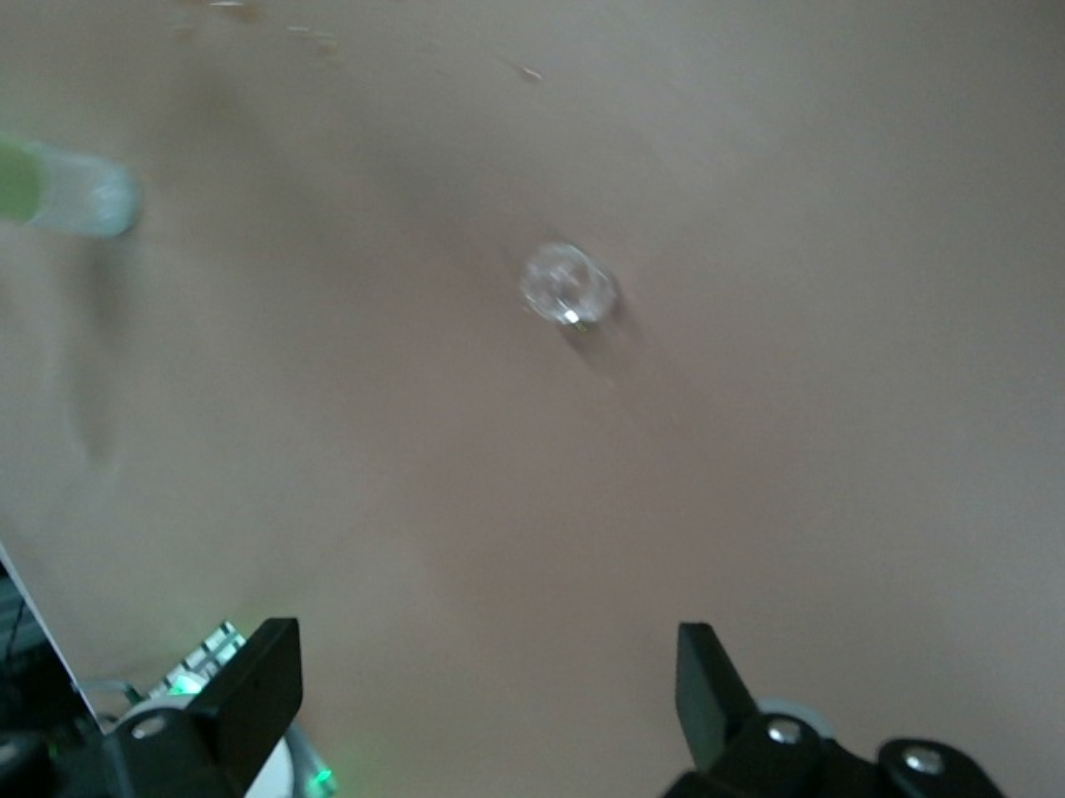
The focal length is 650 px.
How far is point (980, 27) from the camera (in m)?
0.366
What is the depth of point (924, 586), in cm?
40.5
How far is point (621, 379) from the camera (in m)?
0.467
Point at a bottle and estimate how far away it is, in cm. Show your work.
Pixel: (67, 187)
Endpoints: (58, 229), (73, 151)
Size in the image = √((73 - 58)² + (229 - 151)²) = 79 px
Actual size ≈ 7.4 cm
Distance from the camera = focal length · actual size / size in the image = 650 · 7.4 / 79 = 60.9 cm
